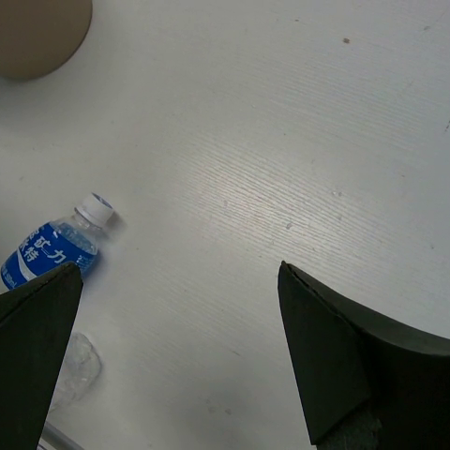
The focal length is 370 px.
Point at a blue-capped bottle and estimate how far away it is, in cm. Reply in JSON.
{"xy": [66, 239], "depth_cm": 33.3}
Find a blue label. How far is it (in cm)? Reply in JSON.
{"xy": [45, 250], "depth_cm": 32.7}
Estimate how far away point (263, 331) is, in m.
0.340
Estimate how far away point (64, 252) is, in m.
0.331
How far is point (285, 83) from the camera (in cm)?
37.0
